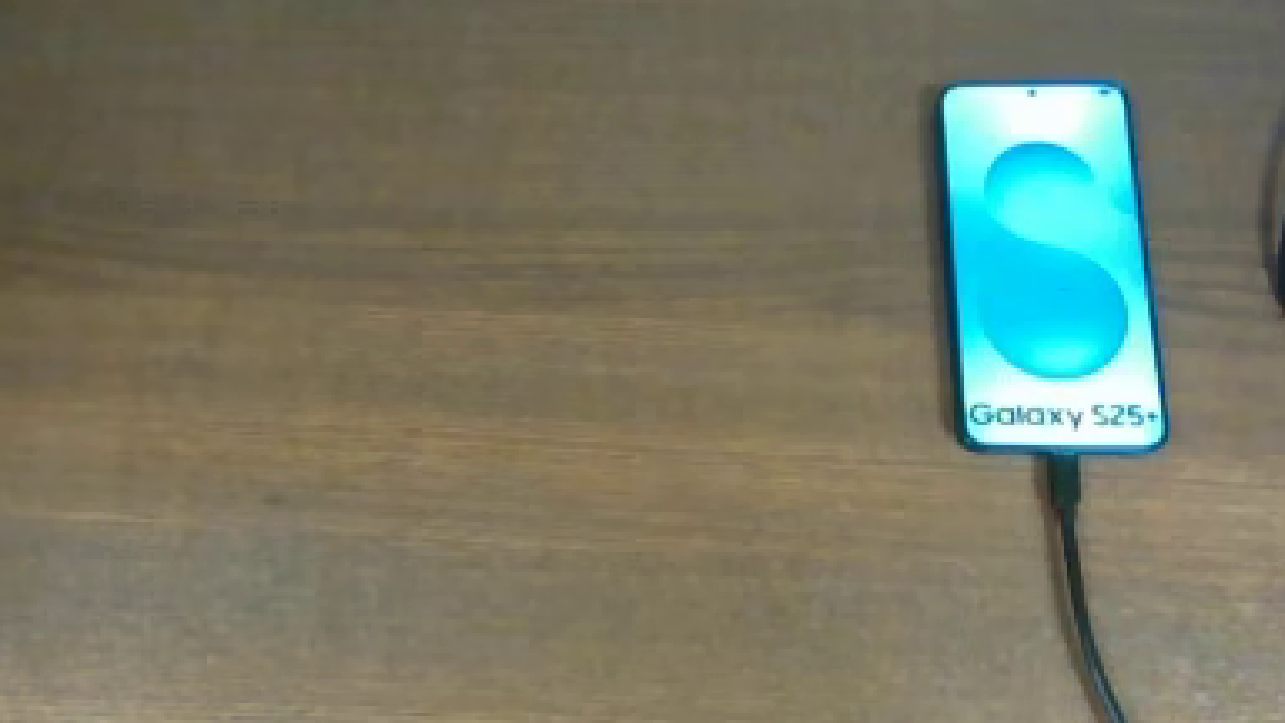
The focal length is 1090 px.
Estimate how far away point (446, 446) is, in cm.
42.1
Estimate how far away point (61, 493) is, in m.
0.424
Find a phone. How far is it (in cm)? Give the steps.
Location: (1059, 389)
Endpoints: (947, 275), (1144, 261)
Size in the image = √((1144 - 947)² + (275 - 261)²) = 197 px
True size ≈ 7.5 cm
Distance = focal length × true size / size in the image = 1090 × 7.5 / 197 = 41.5 cm
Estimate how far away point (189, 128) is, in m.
0.466
